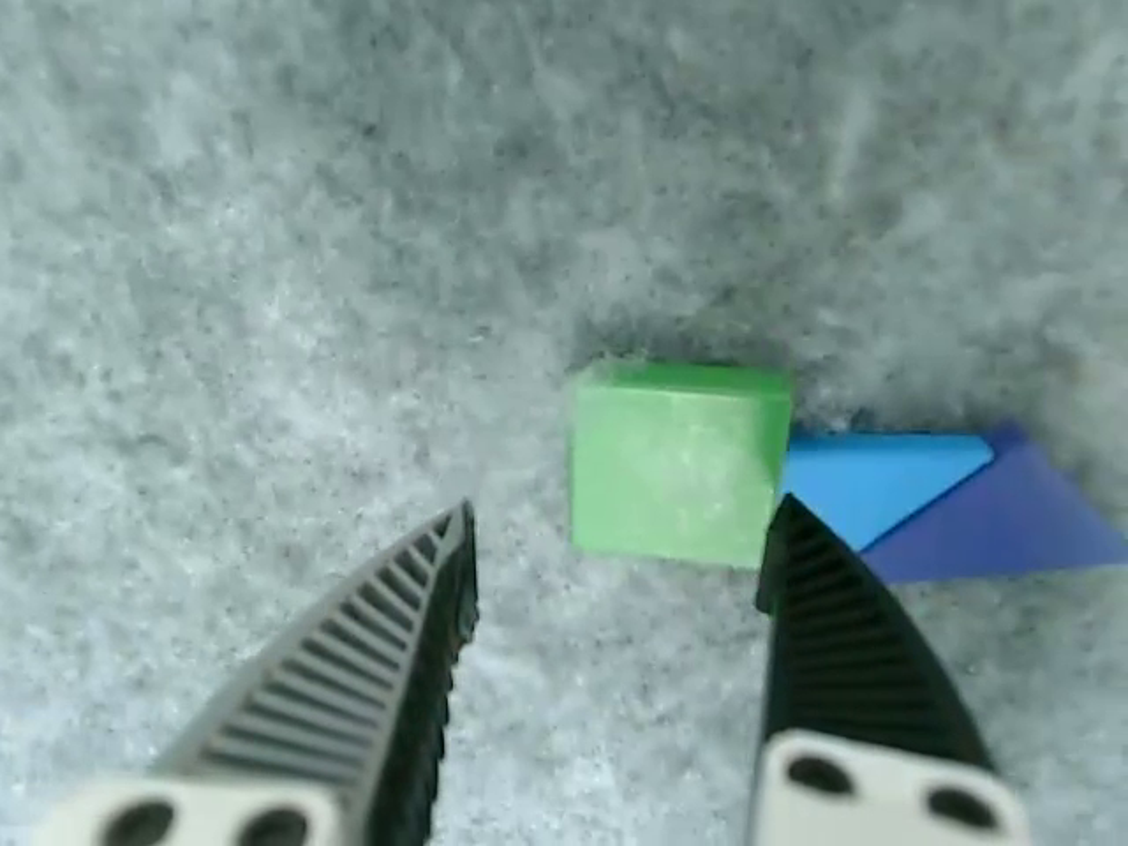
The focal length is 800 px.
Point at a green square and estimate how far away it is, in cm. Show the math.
Location: (679, 445)
Endpoints: (574, 450), (781, 471)
Size in pixels = sqrt((781 - 574)**2 + (471 - 450)**2) = 208 px
Actual size ~ 3.2 cm
Distance from the camera = focal length * actual size / size in pixels = 800 * 3.2 / 208 = 12.3 cm
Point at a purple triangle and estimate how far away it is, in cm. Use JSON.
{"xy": [1016, 519], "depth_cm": 13.9}
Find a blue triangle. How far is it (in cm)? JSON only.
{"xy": [864, 483], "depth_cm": 13.3}
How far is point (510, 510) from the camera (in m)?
0.141
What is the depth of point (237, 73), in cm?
10.4
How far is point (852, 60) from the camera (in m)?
0.107
